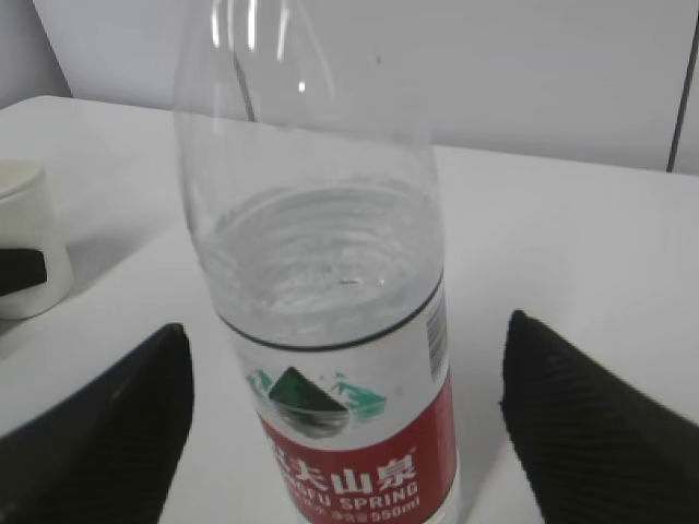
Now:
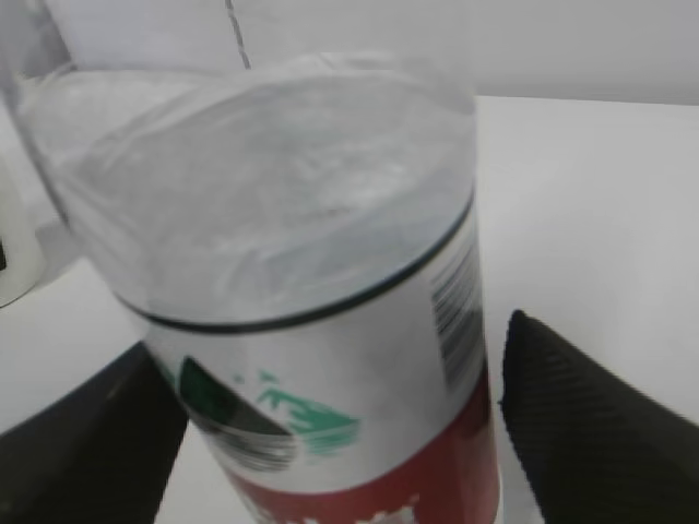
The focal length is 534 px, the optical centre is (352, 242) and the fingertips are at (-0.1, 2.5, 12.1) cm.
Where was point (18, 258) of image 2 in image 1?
[54, 271]
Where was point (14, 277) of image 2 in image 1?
[50, 289]
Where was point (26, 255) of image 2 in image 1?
[60, 269]
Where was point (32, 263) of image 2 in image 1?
[64, 276]
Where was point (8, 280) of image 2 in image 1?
[46, 291]
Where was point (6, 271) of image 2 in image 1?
[45, 284]
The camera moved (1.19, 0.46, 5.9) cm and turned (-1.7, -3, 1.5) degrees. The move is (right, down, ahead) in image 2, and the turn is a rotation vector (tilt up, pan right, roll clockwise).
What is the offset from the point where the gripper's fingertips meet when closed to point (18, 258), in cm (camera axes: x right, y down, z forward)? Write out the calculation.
Match in image 1: (54, 271)
Lens distortion: small
Corrected for the turn = (54, 271) rotated by (1.7, 3, -1.5) degrees = (91, 262)
Disparity in x = 91 − 18 = 73 px
Pixels from centre = 91 − 352 = -261 px
Depth = (focal length × move right − pixels from centre × move ahead) / disparity = (534 × 1.19 − (-261) × 5.9) / 73 = (635.46 − (-1539.9)) / 73 = 2175.36 / 73 = 29.8 cm
Right of the camera ≈ -18.4 cm
Down from the camera ≈ 0.9 cm
Offset = (right, down, depth) − fingertips = (-18.4, 0.9, 29.8) − (-0.1, 2.5, 12.1) = (-18.3, -1.6, 17.7) cm
If I closed now, would that point be between the fingertips? no
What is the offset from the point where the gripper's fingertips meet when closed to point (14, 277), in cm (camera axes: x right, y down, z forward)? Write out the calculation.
Match in image 1: (50, 289)
Lens distortion: small
Corrected for the turn = (50, 289) rotated by (1.7, 3, -1.5) degrees = (88, 279)
Disparity in x = 88 − 14 = 74 px
Pixels from centre = 88 − 352 = -264 px
Depth = (focal length × move right − pixels from centre × move ahead) / disparity = (534 × 1.19 − (-264) × 5.9) / 74 = (635.46 − (-1557.6)) / 74 = 2193.06 / 74 = 29.6 cm
Right of the camera ≈ -18.4 cm
Down from the camera ≈ 2.0 cm
Offset = (right, down, depth) − fingertips = (-18.4, 2.0, 29.6) − (-0.1, 2.5, 12.1) = (-18.3, -0.5, 17.5) cm
If I closed now, would that point be between the fingertips? no
